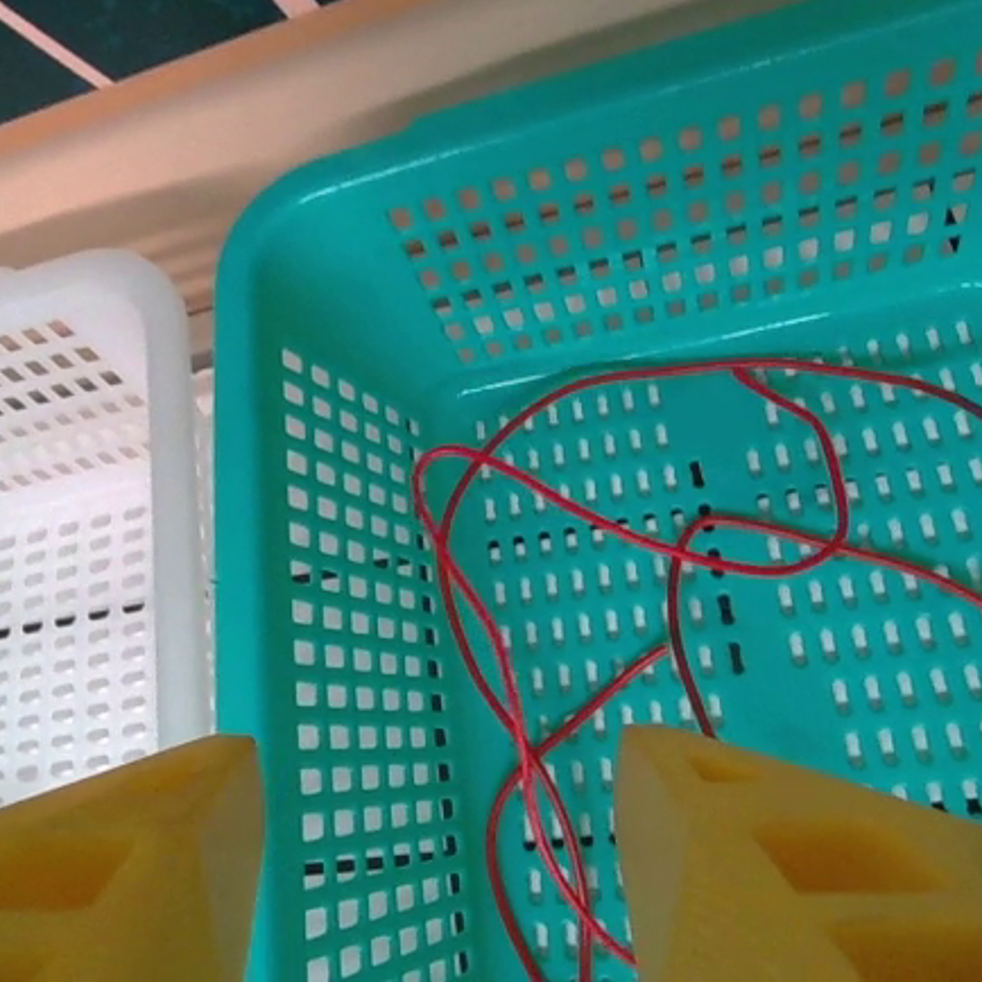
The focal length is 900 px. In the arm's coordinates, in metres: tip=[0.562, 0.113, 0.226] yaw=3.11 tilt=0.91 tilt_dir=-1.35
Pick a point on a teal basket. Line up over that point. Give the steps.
Teal basket: pixel (883, 173)
Going straight down, the gripper lands at: (637, 808)
Offset right in the picture ~ 0.095 m
Offset up in the picture ~ 0.166 m
Picture right, in the arm's axes = (cos(yaw), sin(yaw)) = (cos(3.11), sin(3.11)) = (-1.000, 0.032)
Picture up, in the arm's axes = (-sin(yaw), cos(yaw)) = (-0.032, -1.000)
Move = offset right * picture right + offset up * picture up = 0.095 * (-1.000, 0.032) + 0.166 * (-0.032, -1.000) = (-0.100, -0.163) m
Target = tip + move = (0.562, 0.113) + (-0.100, -0.163) = (0.462, -0.050) m
Distance to move = sqrt((-0.100)**2 + (-0.163)**2) = 0.191 m
Lined up before moving (within 0.02 m)? 0.191 >= 0.02, so no
